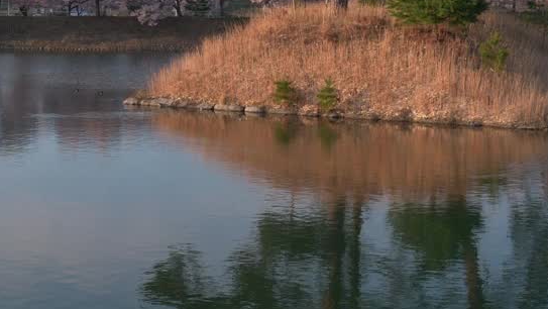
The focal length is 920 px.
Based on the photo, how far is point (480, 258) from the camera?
1425 cm

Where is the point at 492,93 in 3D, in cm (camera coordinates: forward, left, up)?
(2890, -679, 192)

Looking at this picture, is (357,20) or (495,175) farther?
(357,20)

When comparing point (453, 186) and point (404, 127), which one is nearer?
point (453, 186)

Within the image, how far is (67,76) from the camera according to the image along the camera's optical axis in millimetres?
48971

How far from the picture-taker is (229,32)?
35.7m

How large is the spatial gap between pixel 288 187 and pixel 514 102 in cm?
1180

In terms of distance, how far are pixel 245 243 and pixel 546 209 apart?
6180 mm

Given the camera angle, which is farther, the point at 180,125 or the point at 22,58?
the point at 22,58

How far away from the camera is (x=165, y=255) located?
1411 cm

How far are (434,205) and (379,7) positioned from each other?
58.4 feet

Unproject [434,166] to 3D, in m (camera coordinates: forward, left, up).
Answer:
(21.84, -3.75, -0.25)

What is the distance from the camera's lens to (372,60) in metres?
31.2

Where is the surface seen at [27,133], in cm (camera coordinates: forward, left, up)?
(2691, 730, 61)

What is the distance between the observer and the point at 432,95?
2918 centimetres

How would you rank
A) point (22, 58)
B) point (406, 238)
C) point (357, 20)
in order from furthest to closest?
1. point (22, 58)
2. point (357, 20)
3. point (406, 238)

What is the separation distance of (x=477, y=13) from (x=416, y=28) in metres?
2.22

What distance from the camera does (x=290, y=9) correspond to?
34661 millimetres

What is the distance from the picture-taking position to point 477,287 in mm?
12839

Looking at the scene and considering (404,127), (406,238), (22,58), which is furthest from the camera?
(22,58)

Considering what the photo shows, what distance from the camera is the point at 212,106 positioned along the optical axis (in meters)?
32.5

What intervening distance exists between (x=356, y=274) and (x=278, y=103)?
725 inches

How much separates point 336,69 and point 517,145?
8162mm
